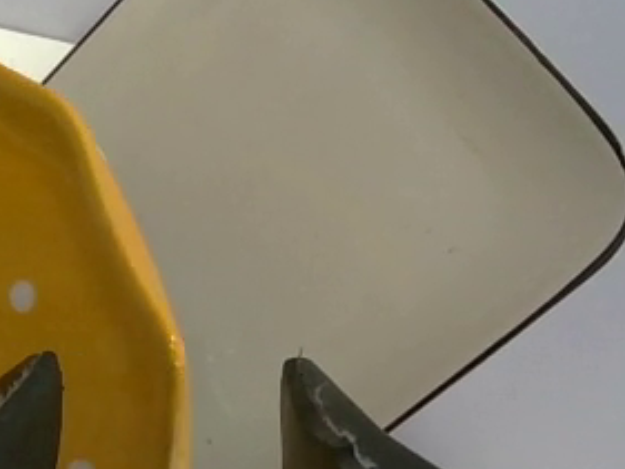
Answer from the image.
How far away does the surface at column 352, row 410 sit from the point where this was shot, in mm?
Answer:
The surface at column 352, row 410 sits about 114 mm away.
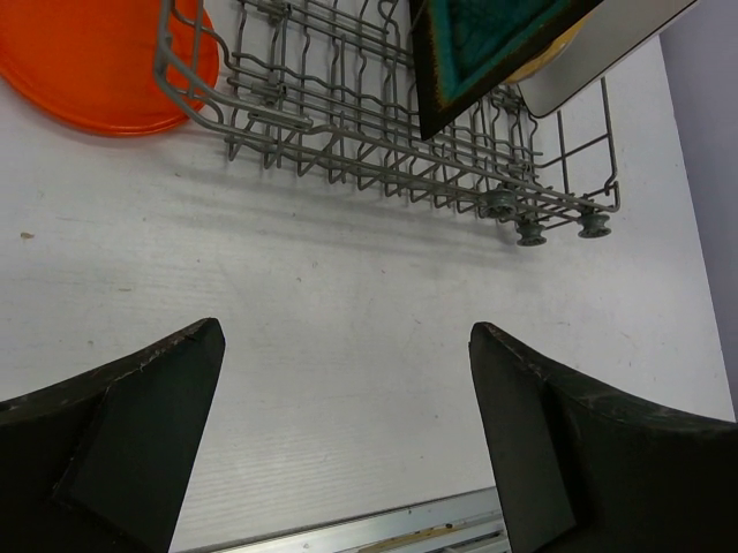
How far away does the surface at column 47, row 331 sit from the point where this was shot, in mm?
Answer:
The surface at column 47, row 331 sits about 286 mm away.
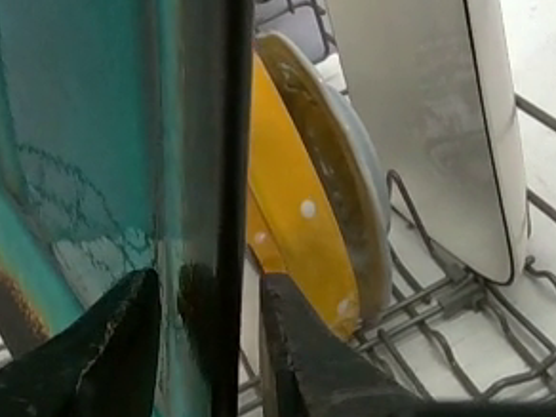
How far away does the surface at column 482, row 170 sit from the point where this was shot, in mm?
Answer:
The surface at column 482, row 170 sits about 316 mm away.
